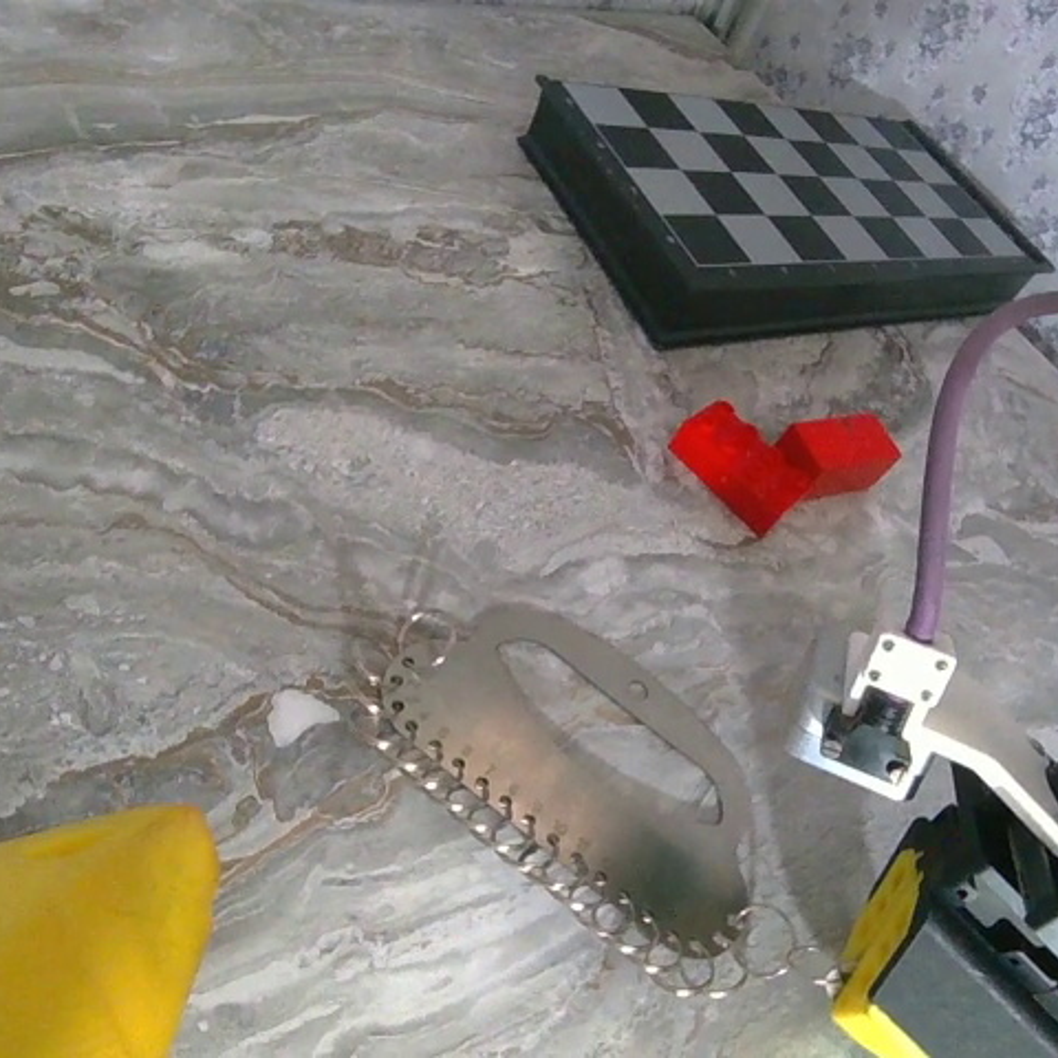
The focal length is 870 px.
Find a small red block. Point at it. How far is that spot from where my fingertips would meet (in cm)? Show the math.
Where the fingertips would meet: at (646, 855), depth ~ 9.3 cm
Small red block: at (847, 452), depth ~ 42.5 cm
Forward = object depth - fingertip depth = 42.5 - 9.3 = 33.2 cm
Right of the fingertips ~ 10.3 cm
Down from the fingertips ~ -7.3 cm
Total distance = sqrt(forward**2 + right**2 + down**2) = sqrt(33.2**2 + 10.3**2 + (-7.3)**2) = 35.5 cm
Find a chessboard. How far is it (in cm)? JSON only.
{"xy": [735, 219], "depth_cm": 48.9}
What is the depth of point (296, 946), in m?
0.24
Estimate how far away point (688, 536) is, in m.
0.39
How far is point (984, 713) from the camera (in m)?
0.25
